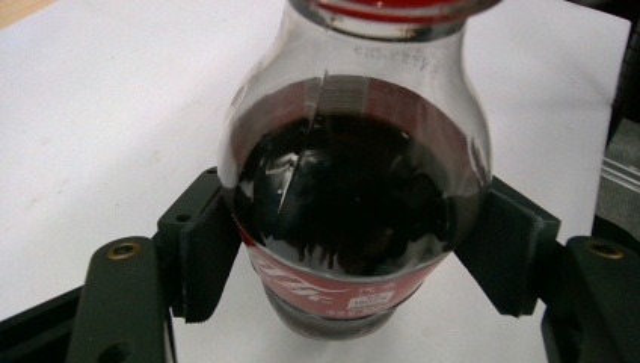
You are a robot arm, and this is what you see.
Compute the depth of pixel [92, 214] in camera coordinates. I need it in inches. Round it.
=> Measured from the camera, pixel [92, 214] is 8 in away.
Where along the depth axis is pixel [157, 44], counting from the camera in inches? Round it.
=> The distance from the camera to pixel [157, 44] is 11 in.
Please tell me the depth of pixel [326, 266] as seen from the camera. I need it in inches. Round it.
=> The distance between the camera and pixel [326, 266] comes out to 3 in.
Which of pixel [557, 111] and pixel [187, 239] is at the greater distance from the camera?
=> Looking at pixel [557, 111] and pixel [187, 239], the one further back is pixel [557, 111].
